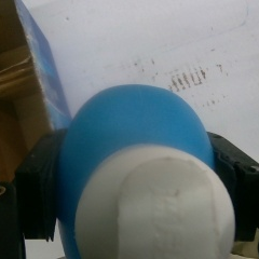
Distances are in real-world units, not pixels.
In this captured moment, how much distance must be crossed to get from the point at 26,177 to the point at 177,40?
1.393ft

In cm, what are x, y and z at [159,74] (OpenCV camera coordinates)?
(5.3, -10.1, 43.4)

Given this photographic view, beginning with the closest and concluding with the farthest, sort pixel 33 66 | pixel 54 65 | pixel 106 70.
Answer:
pixel 33 66, pixel 54 65, pixel 106 70

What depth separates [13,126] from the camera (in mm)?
369

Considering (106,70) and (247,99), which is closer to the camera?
(106,70)

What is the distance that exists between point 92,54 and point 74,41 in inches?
1.55

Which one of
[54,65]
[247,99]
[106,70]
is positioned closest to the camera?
[54,65]

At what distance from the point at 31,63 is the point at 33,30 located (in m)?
0.058

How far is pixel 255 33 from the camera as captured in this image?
1.484ft

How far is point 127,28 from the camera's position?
0.428 meters

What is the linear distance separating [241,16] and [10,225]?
0.513 meters

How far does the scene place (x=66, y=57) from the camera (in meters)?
0.416

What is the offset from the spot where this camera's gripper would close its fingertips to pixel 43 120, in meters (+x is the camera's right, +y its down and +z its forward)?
(-0.152, -0.024, 0.292)

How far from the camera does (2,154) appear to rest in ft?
1.017

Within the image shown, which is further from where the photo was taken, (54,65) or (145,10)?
(145,10)

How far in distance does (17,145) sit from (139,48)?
0.271 metres

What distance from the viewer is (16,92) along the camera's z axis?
0.347 m

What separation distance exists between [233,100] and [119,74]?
0.707ft

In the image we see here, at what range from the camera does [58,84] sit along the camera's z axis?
385 mm

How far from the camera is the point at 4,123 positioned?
0.344m

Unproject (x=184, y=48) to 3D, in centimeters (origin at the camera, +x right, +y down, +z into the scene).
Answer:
(9.9, -14.9, 43.9)

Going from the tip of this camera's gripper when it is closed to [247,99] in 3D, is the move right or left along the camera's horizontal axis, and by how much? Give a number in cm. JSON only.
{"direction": "right", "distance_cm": 21.8}

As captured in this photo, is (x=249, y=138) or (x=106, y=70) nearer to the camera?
(x=106, y=70)

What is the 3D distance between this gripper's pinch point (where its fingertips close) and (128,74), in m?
0.333

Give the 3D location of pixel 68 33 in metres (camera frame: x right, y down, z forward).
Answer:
(-0.111, -0.174, 0.417)

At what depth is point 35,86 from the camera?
14.11 inches
